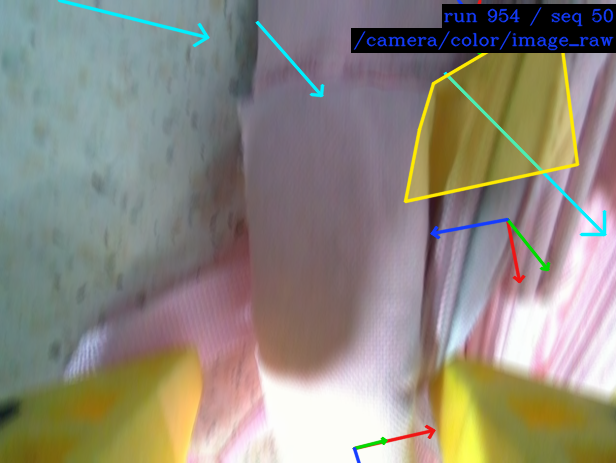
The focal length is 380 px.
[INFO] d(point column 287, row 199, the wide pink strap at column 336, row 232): 12mm
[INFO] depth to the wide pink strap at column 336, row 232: 75mm
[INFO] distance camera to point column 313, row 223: 76mm
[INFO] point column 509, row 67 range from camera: 79mm
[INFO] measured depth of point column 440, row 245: 82mm
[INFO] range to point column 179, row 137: 89mm
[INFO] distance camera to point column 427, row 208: 81mm
